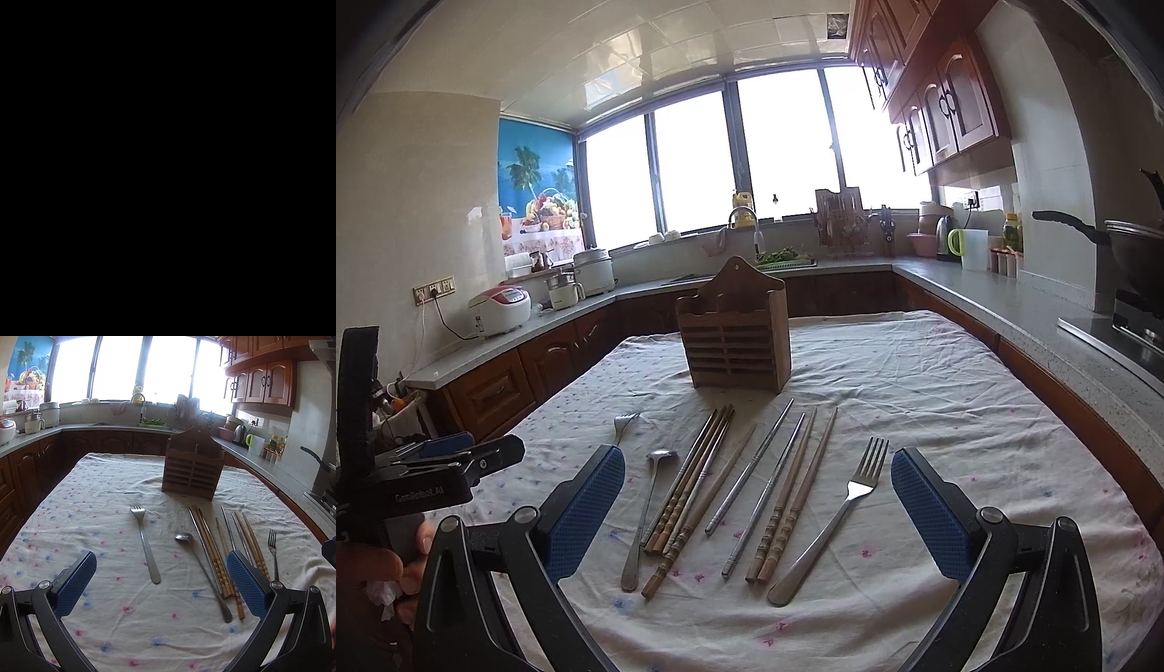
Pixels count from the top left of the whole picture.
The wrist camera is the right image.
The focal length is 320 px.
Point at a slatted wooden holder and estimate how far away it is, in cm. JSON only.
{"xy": [734, 339], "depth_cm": 43.5}
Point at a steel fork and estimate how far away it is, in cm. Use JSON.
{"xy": [832, 522], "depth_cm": 21.7}
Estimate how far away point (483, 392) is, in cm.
81.1
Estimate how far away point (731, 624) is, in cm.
14.5
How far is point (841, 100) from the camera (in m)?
1.636
